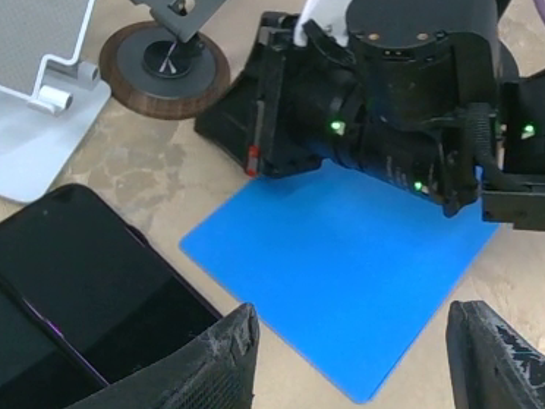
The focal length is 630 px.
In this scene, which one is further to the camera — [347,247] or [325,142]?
[347,247]

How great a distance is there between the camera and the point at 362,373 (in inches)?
15.91

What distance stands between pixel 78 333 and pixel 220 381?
284 mm

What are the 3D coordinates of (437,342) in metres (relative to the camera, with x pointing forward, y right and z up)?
(0.425, 0.115, -0.096)

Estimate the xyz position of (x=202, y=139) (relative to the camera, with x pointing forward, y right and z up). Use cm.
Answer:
(47.7, -4.7, 4.7)

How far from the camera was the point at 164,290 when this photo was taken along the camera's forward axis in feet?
1.32

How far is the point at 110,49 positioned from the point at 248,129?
0.15m

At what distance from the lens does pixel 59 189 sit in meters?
0.42

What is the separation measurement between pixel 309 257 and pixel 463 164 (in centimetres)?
14.8

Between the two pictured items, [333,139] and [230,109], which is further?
[230,109]

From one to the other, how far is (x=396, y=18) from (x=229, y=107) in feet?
0.59

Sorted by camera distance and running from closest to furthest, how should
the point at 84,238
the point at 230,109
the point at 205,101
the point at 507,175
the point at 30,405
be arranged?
the point at 507,175, the point at 30,405, the point at 84,238, the point at 230,109, the point at 205,101

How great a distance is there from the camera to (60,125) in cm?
45.4

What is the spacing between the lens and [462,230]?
0.47 meters

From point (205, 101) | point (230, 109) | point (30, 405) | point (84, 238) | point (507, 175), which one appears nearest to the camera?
point (507, 175)

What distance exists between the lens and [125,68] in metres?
0.48

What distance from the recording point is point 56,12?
38.8cm

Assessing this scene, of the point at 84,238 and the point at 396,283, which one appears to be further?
the point at 396,283

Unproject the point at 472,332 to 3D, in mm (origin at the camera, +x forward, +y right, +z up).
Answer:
(123, 41, -26)

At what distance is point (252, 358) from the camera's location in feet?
0.48

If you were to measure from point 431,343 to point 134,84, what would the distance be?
28.0cm

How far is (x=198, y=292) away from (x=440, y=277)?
17.2 cm

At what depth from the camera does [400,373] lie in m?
0.41
